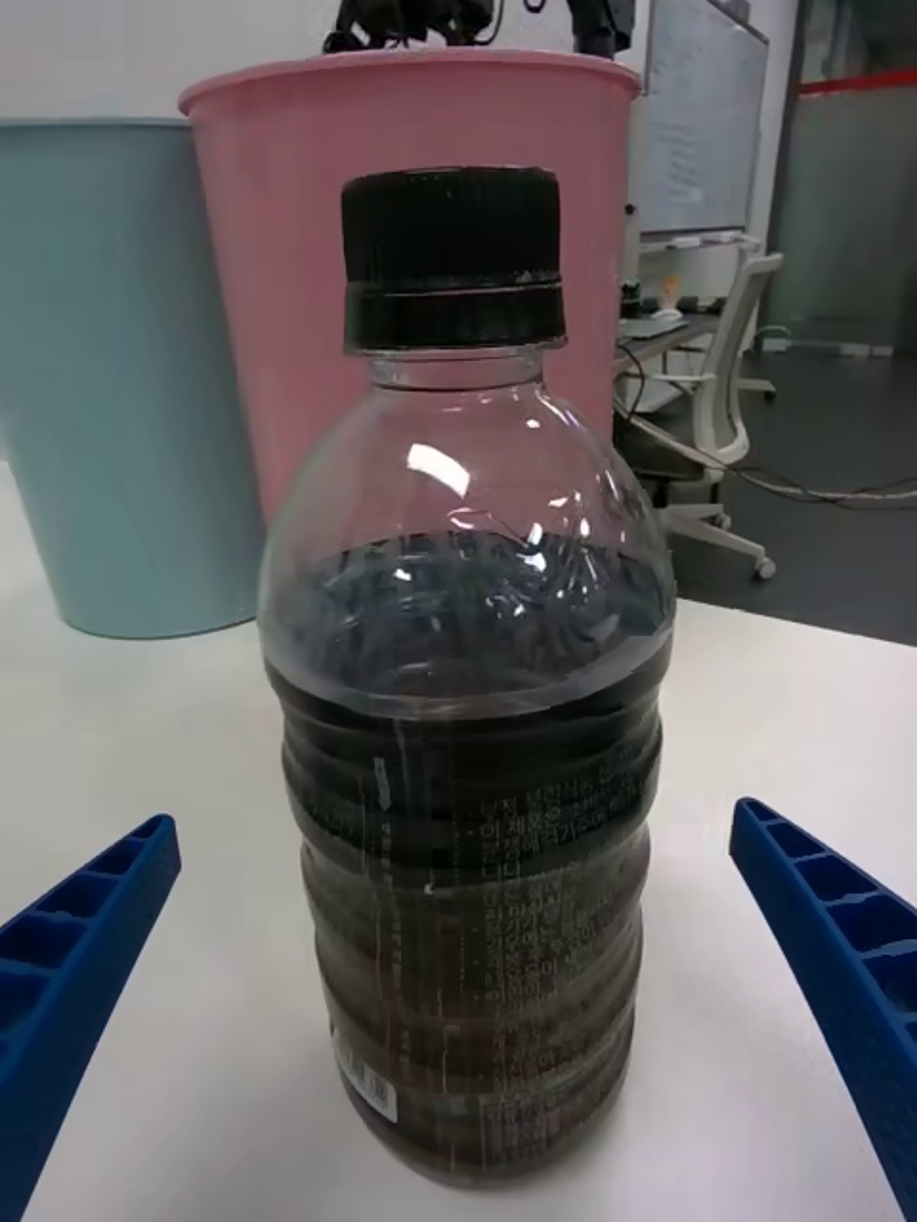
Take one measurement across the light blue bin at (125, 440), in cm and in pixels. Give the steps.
Real size ≈ 21.7 cm
Edge pixels: (66, 122), (162, 636)
Size in pixels = √((162 - 66)² + (636 - 122)²) = 523 px
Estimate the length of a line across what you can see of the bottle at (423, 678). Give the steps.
Real size ≈ 5.8 cm
Edge pixels: (282, 703), (670, 636)
Size in pixels = √((670 - 282)² + (703 - 636)²) = 394 px
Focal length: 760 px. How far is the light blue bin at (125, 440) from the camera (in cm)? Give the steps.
Distance = focal length · real size / size in pixels = 760 · 21.7 / 523 = 31.5 cm
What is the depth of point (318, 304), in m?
0.235
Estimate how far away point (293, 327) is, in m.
0.243
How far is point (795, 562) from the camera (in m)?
2.405
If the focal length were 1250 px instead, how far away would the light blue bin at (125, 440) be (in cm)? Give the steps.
Distance = focal length · real size / size in pixels = 1250 · 21.7 / 523 = 51.9 cm
